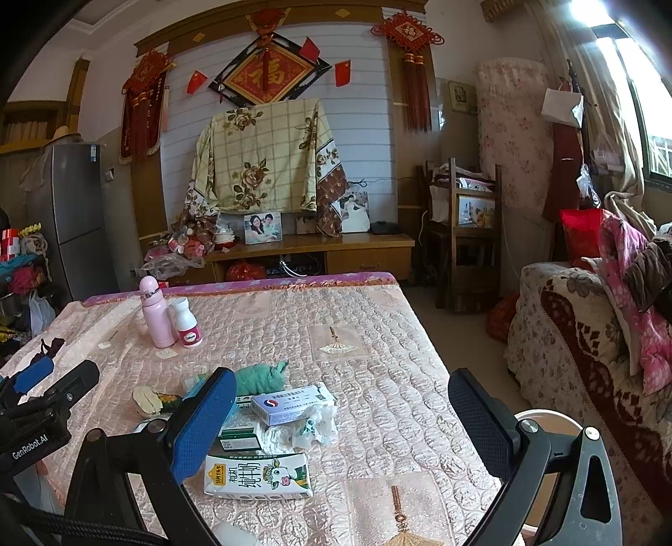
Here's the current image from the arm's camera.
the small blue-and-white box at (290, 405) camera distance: 307 millimetres
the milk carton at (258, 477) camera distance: 216 millimetres
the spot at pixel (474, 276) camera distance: 1373 millimetres
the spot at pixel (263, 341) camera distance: 533 millimetres
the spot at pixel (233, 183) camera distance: 1501 millimetres
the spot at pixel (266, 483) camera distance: 211 millimetres
